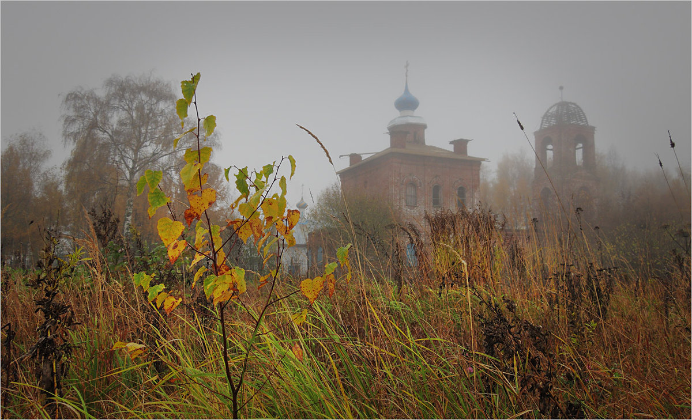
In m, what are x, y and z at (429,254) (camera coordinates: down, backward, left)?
(0.46, -4.60, -0.86)

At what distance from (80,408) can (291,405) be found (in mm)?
843

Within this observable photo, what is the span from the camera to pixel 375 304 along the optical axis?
2826 mm

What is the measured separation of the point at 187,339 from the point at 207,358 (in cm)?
43

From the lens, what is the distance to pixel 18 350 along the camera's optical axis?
9.27ft

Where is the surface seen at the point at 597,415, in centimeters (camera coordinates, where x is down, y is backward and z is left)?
(85, -185, -105)

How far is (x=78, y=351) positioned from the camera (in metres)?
2.38

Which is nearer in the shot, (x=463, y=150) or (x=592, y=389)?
(x=592, y=389)

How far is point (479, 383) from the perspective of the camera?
201 cm

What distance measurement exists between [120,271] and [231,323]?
2.29 meters

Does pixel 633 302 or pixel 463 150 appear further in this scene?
pixel 463 150

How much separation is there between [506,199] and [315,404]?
104ft

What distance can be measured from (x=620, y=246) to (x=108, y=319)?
10704mm

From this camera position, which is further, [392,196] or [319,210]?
[392,196]

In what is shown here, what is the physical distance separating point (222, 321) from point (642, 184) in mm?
18857

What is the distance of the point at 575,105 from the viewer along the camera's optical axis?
89.7 ft

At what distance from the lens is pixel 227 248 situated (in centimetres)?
872

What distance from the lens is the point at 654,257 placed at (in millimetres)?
8711

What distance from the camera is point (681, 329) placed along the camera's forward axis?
10.3ft

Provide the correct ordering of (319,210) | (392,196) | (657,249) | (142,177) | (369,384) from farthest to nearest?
(392,196) → (319,210) → (657,249) → (369,384) → (142,177)

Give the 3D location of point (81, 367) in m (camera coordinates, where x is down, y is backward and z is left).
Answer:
(0.82, -2.31, 1.37)

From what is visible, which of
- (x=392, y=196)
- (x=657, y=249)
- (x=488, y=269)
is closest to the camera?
(x=488, y=269)

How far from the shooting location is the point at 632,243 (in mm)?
10117
